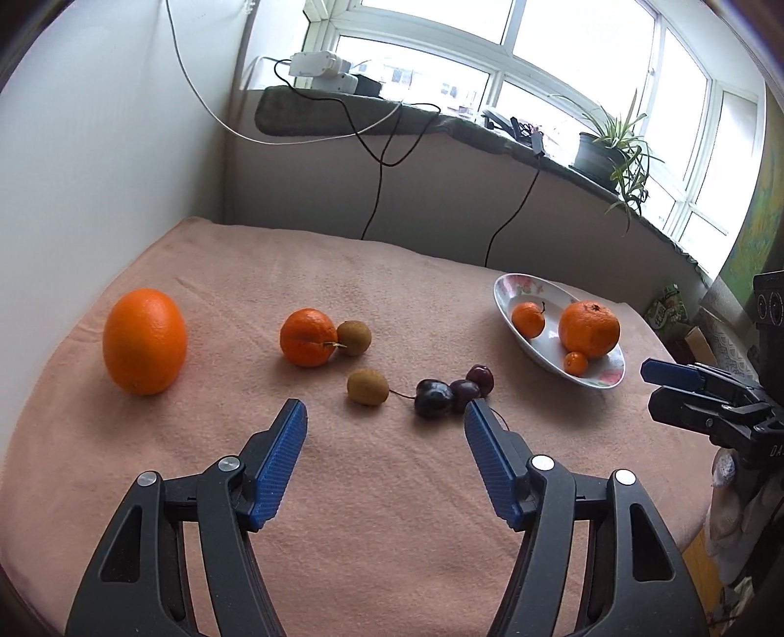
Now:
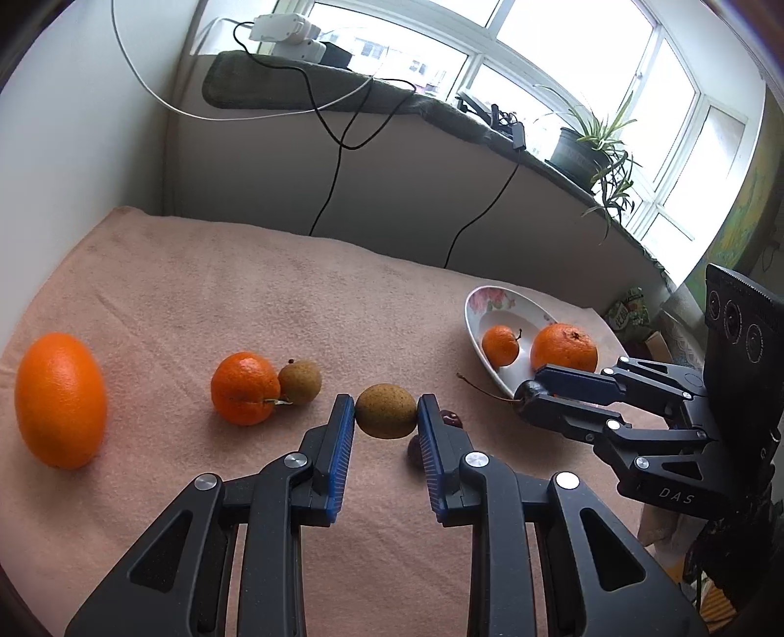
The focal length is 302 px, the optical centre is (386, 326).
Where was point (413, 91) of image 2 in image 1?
[438, 112]
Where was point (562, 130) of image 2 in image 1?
[581, 135]
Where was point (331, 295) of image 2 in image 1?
[380, 281]
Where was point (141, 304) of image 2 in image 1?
[218, 284]
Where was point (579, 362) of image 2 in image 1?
[600, 330]
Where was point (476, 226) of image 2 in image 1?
[509, 230]
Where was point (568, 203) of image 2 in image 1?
[590, 202]
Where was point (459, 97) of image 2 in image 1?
[485, 114]
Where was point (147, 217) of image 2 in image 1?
[215, 225]
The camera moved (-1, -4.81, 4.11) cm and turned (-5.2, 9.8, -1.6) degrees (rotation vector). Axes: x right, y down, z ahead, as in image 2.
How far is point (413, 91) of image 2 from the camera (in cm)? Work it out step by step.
In image 1: (438, 112)
Lens distortion: too large to triangulate
Depth by eye ≈ 33.2 cm
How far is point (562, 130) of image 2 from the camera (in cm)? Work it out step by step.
In image 1: (581, 135)
Lens distortion: too large to triangulate
Depth by eye ≈ 50.1 cm
